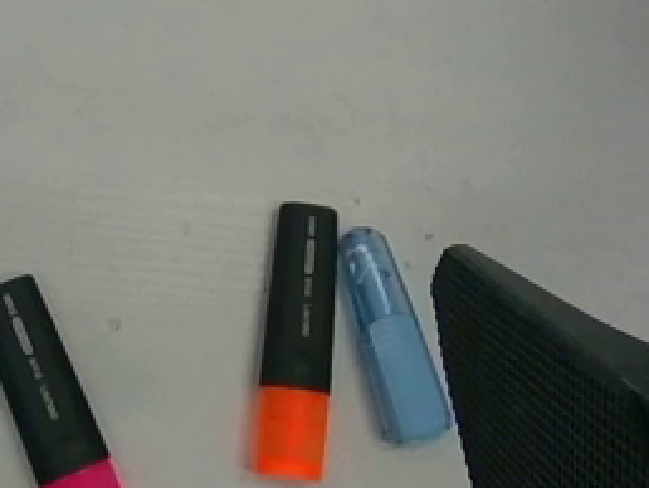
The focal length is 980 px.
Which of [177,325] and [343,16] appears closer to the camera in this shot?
[177,325]

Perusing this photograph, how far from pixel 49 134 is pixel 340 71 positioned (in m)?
0.13

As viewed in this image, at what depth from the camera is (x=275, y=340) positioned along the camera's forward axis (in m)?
0.38

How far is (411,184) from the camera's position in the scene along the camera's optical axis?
42.0 cm

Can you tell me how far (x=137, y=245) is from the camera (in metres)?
0.38

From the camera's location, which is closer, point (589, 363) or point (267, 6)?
point (589, 363)

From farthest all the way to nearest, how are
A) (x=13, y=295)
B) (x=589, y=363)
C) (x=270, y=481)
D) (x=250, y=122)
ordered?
1. (x=250, y=122)
2. (x=270, y=481)
3. (x=13, y=295)
4. (x=589, y=363)

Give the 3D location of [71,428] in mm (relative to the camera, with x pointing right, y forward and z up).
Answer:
(-89, 343, -65)

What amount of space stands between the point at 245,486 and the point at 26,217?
5.15 inches

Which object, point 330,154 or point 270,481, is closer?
point 270,481

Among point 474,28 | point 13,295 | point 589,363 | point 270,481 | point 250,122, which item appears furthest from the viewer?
point 474,28

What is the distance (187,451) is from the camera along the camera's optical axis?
0.37 metres

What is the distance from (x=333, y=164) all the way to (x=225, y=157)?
0.05 m

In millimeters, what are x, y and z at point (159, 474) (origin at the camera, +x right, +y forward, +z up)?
(-61, 365, -85)

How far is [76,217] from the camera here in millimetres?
373

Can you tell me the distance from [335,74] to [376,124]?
0.03m

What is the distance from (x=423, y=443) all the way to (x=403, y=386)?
0.091ft

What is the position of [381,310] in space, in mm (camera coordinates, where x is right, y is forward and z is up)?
(21, 391, -25)

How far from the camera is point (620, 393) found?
97mm

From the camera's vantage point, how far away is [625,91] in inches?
18.18

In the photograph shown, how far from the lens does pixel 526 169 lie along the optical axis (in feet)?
1.44

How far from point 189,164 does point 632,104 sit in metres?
0.21

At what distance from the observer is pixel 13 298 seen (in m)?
0.35
